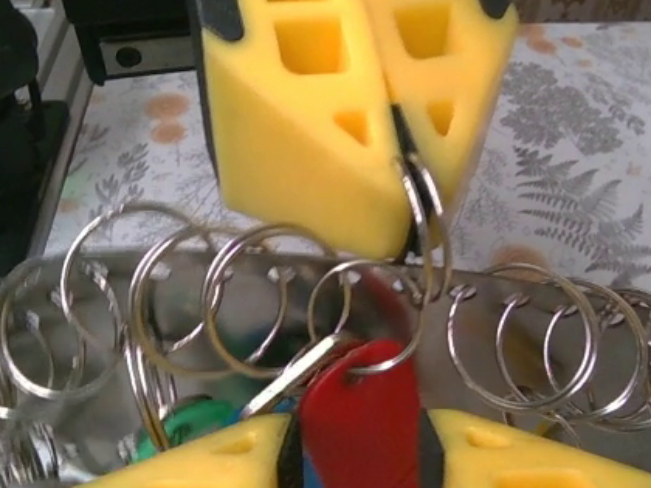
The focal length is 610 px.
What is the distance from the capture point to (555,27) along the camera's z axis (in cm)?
66.1

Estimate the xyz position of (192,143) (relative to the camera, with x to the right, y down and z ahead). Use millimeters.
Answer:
(-109, -83, 500)

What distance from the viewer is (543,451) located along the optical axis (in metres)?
0.075

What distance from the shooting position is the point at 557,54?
0.619 metres

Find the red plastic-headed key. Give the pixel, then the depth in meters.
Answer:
(355, 476), 0.111 meters

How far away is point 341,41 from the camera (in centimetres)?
9.1

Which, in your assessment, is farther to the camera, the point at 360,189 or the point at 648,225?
the point at 648,225

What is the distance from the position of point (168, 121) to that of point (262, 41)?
0.457 m

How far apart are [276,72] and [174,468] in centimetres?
5.4

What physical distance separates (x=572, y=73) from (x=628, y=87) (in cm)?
5.5

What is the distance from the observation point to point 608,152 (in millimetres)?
504

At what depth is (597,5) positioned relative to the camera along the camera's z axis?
0.745 metres

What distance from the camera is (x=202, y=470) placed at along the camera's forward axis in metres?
0.074

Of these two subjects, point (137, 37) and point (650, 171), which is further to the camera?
point (650, 171)

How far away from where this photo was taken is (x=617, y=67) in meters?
0.604

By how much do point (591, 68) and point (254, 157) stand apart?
604 mm

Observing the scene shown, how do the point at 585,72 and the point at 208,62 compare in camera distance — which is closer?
the point at 208,62

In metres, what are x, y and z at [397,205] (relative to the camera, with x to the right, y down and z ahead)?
(0.010, -0.005, 0.083)
